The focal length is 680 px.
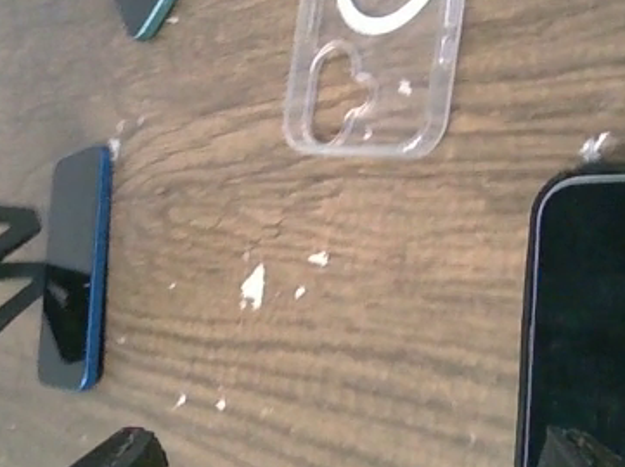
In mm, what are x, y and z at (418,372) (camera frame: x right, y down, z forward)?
(36, 48, 231)

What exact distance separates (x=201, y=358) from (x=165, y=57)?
16.8 cm

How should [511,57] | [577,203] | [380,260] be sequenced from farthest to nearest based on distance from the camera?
[380,260], [511,57], [577,203]

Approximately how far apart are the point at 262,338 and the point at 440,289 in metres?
0.097

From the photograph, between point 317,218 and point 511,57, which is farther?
point 317,218

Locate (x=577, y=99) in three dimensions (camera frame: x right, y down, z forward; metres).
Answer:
(0.079, -0.040, 0.196)

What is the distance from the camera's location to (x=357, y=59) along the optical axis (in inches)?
10.37

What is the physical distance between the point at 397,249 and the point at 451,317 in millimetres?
33

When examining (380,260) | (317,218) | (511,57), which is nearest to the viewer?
(511,57)

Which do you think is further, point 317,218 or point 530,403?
point 317,218

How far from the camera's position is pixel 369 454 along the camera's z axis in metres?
0.244

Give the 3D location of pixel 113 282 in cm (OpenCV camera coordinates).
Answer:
(-11.6, 2.9, 39.8)

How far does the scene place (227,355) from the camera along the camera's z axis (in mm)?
311

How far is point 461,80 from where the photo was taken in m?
0.228

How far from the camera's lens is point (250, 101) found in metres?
0.316

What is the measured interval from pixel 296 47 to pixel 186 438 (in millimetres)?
192

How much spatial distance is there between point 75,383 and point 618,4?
0.347 meters

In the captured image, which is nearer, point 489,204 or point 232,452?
point 489,204

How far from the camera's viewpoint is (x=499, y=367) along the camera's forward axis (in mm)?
208

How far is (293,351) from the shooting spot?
27.8cm

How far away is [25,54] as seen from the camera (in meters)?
0.544

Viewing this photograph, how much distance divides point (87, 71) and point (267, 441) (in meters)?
0.288

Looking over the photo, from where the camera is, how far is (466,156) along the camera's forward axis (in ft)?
0.734
